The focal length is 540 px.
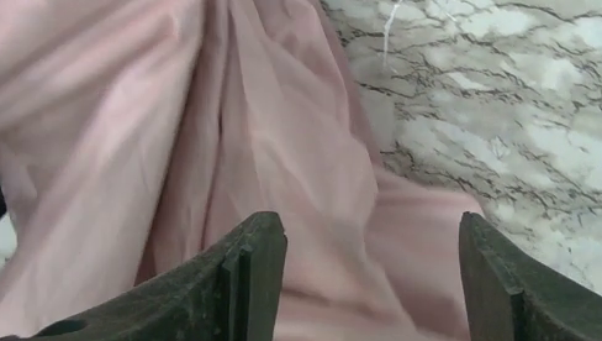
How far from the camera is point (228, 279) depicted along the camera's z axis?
103 millimetres

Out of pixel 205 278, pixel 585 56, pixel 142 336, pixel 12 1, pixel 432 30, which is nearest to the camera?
pixel 142 336

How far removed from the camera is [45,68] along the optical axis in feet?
0.61

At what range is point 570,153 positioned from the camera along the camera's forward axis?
0.25m

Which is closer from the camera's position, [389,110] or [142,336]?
[142,336]

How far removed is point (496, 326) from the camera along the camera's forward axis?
92mm

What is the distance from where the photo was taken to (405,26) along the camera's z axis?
0.27 meters

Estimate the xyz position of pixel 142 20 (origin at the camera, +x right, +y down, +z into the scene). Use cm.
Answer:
(-5.3, -5.1, 19.0)

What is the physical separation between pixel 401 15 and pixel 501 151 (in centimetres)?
8.6

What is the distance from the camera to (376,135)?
0.28 m

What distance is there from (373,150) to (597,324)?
8.47 inches

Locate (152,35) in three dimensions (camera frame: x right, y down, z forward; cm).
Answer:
(-4.9, -4.6, 19.0)

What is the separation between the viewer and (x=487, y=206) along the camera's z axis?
0.26 meters

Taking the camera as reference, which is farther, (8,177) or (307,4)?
(307,4)

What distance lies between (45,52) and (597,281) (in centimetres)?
25.6

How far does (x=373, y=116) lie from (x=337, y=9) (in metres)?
0.06

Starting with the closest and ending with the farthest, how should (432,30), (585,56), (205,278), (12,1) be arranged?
(205,278) → (12,1) → (585,56) → (432,30)

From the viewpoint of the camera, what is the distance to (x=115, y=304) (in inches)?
3.63

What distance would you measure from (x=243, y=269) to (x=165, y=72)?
0.10m

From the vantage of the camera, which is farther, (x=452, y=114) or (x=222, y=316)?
(x=452, y=114)

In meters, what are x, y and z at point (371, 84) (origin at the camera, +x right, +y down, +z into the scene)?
(0.037, -0.045, 0.278)

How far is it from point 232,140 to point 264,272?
8.2 cm

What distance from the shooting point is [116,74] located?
0.623 feet
